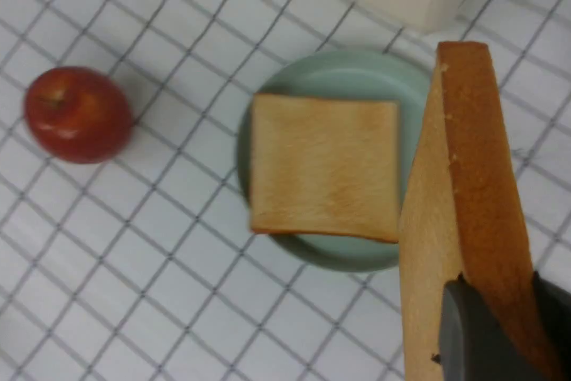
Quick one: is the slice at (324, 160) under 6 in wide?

Yep

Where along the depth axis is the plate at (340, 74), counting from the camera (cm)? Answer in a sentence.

In this image, the depth of the plate at (340, 74) is roughly 40.8 cm.

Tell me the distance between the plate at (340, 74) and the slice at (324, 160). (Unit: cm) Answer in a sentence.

In the real scene, the plate at (340, 74) and the slice at (324, 160) are separated by 8.5 cm, point to point.

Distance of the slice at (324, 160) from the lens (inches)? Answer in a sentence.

From where the picture was taken, the slice at (324, 160) is about 14.6 in away.

